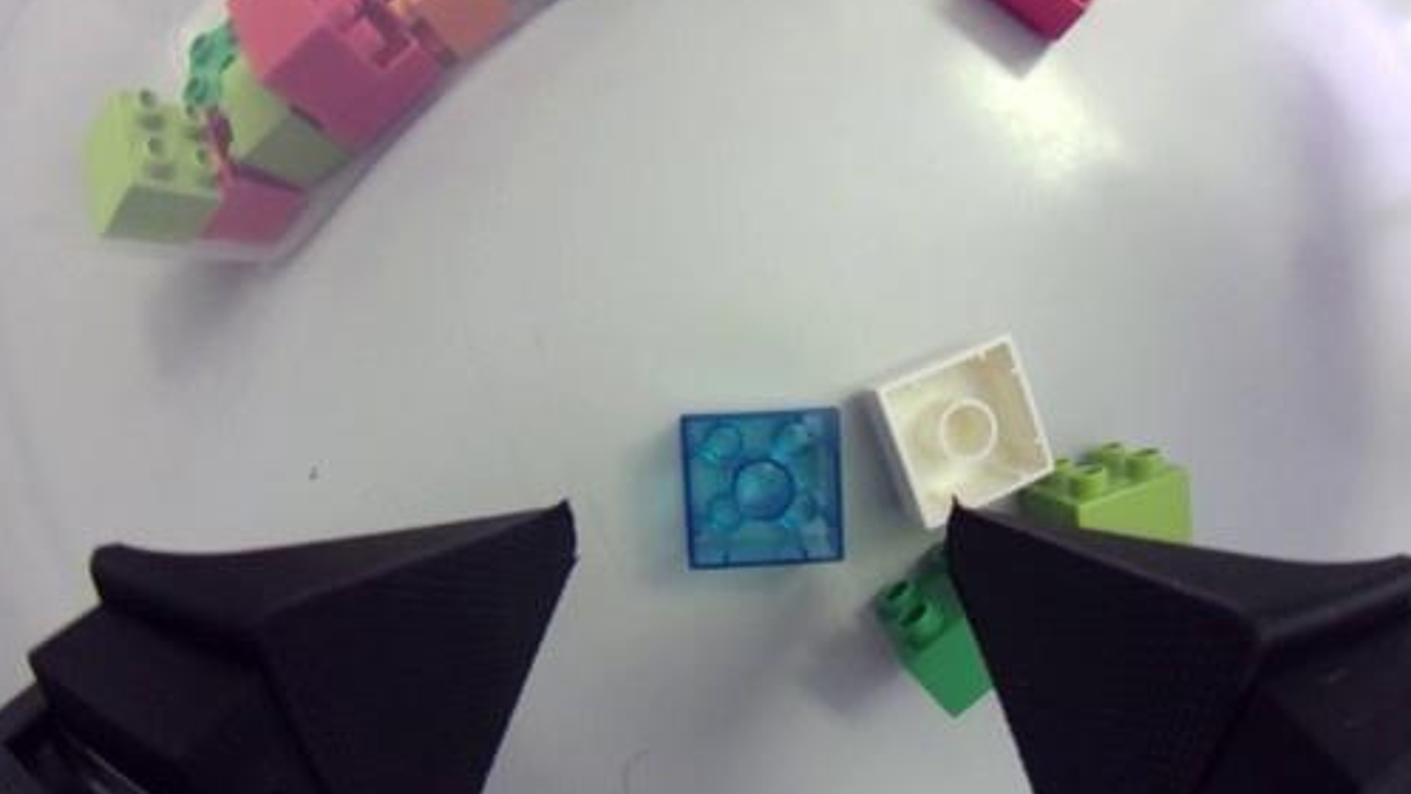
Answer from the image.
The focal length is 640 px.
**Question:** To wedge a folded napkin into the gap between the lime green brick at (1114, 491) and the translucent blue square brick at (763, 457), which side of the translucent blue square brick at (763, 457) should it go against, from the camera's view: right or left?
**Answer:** right

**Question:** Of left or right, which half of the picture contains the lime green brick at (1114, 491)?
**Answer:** right

